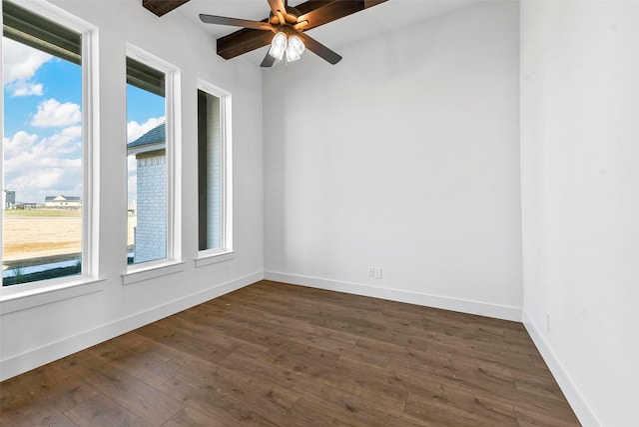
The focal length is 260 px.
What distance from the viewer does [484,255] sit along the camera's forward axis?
2672mm

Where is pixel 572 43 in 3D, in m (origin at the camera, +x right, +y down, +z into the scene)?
(1.44, -0.97, 1.48)

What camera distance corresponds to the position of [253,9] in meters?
2.79

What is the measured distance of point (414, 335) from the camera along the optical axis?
2.30 metres

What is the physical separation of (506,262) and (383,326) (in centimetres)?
139

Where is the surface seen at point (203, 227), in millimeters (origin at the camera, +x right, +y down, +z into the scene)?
(-1468, 176, 3273)

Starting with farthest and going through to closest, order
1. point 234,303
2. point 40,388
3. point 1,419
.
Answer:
point 234,303 > point 40,388 > point 1,419

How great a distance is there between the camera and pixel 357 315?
2.72 m

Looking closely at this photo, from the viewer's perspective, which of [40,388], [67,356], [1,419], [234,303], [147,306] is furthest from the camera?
[234,303]

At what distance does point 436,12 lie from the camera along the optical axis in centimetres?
279

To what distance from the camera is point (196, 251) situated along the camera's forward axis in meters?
3.04

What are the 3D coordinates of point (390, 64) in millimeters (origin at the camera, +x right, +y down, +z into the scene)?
(851, -1774, 3092)

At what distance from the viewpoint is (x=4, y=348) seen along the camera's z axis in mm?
1722

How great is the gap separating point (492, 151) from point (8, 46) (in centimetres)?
409

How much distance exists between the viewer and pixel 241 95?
3623 millimetres

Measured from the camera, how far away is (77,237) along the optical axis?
86.6 inches

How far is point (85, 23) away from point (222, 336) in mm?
2839

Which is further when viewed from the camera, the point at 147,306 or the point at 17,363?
the point at 147,306

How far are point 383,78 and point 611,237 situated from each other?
8.82ft

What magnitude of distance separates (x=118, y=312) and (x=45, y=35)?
2.32 meters

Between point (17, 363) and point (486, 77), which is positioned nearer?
point (17, 363)

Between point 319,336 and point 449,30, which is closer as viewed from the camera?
point 319,336

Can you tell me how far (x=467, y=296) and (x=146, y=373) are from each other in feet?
9.64
